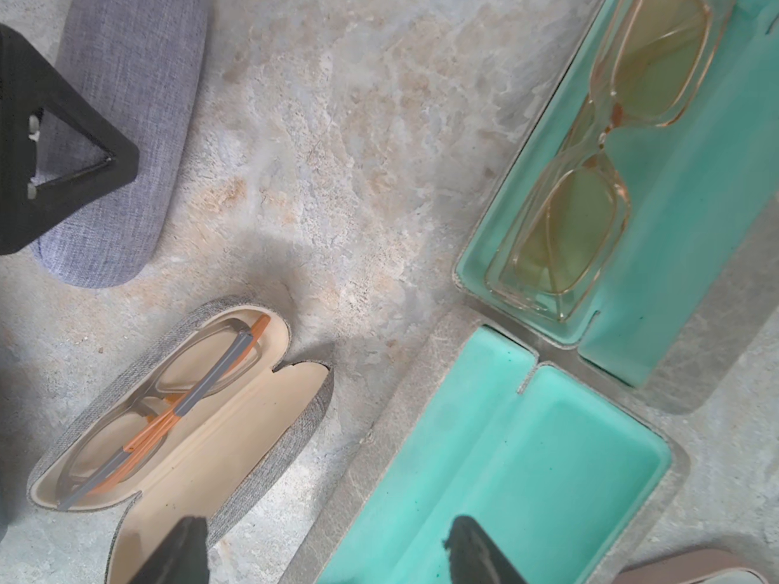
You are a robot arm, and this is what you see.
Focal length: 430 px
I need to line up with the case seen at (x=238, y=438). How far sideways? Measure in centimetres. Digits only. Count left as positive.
+5.2

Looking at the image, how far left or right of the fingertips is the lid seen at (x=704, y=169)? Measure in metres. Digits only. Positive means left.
-0.146

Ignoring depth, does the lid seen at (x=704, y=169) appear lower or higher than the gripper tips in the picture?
higher

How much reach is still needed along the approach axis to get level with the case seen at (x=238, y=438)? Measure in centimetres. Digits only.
12.0

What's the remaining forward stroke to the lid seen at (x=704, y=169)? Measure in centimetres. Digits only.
10.6

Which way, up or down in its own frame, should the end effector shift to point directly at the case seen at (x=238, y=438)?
down

